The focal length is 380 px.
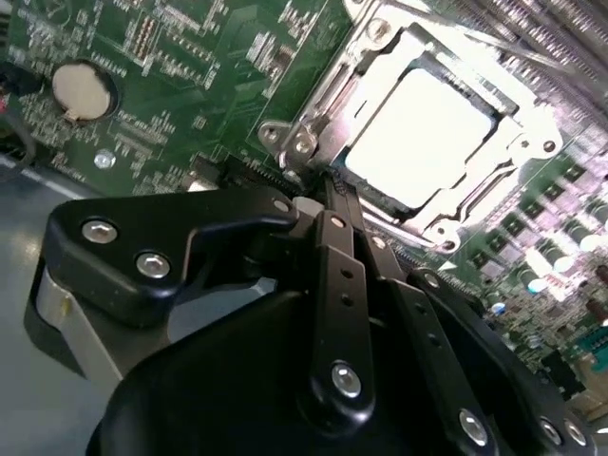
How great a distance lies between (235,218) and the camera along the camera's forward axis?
10.2cm

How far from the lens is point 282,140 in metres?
0.148

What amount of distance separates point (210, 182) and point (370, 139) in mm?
62

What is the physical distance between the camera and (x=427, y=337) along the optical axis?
0.277 feet

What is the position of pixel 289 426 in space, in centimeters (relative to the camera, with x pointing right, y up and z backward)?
(-0.2, -3.3, -6.2)

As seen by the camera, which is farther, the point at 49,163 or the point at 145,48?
the point at 49,163

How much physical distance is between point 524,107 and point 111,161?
0.163m

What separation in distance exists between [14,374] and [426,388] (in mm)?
250

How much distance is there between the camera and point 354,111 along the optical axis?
13.6cm

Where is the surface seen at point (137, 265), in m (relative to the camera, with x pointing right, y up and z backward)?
(-0.033, -0.008, -0.075)

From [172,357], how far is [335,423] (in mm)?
30

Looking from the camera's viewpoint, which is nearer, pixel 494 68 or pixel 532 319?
pixel 494 68

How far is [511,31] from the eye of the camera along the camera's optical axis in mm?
126

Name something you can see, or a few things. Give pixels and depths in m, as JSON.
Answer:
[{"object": "cpu", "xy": [424, 133], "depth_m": 0.139}, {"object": "coin battery", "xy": [85, 90], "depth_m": 0.136}]

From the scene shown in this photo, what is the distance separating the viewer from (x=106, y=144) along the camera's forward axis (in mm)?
152

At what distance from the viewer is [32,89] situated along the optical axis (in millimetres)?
137

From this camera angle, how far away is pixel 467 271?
0.181m

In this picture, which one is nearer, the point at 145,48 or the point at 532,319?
the point at 145,48
